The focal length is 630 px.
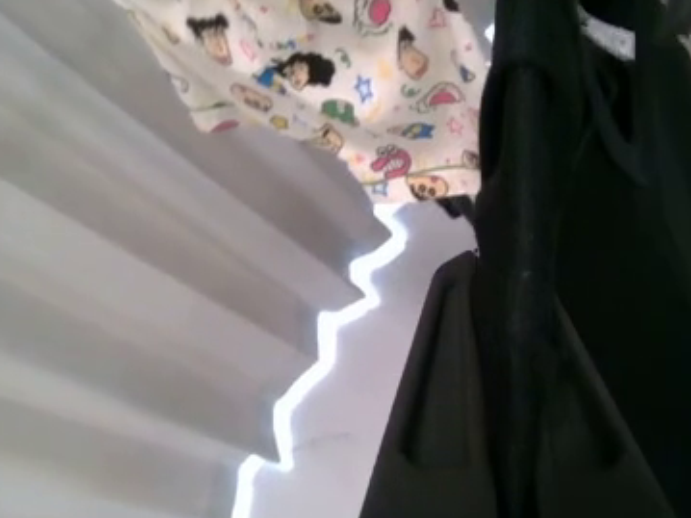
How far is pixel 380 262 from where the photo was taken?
1.62m

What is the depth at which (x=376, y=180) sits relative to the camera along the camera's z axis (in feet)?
2.75

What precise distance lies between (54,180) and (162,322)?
34.0 cm

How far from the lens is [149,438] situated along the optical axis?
1.34 metres

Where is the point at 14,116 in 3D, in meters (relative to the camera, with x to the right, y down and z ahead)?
(-0.516, -0.224, 1.078)

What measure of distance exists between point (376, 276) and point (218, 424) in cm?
51.9

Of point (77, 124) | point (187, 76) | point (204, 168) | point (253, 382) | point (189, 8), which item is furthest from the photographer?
point (253, 382)

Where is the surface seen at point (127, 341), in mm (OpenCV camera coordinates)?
(-414, 163, 1277)

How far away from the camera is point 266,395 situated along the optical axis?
1531mm

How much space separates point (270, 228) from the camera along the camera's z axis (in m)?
1.42

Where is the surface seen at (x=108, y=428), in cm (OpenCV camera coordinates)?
(-45.4, 33.2, 127.4)

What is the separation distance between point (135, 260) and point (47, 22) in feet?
1.39

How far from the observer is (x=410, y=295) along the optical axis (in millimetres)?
1520

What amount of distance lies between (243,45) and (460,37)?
24.9cm

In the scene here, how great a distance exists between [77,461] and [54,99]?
2.156ft

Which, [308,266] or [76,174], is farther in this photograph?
[308,266]

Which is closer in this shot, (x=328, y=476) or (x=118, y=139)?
(x=118, y=139)

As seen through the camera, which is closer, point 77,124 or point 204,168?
point 77,124

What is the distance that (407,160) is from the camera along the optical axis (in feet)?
2.67

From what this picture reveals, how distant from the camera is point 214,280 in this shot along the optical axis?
1.37 metres

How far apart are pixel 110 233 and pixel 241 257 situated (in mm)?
298

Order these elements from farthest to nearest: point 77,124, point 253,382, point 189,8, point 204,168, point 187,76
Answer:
point 253,382
point 204,168
point 77,124
point 187,76
point 189,8

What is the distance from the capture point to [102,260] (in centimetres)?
121.1
